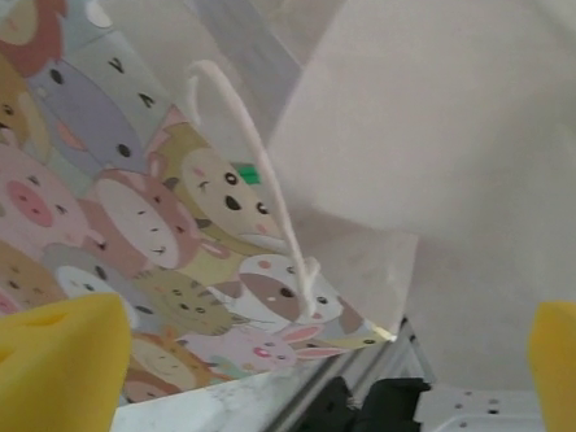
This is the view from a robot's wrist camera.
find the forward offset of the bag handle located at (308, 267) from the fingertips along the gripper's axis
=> 3.5 inches
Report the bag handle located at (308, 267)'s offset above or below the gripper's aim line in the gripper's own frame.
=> down 2.5 inches
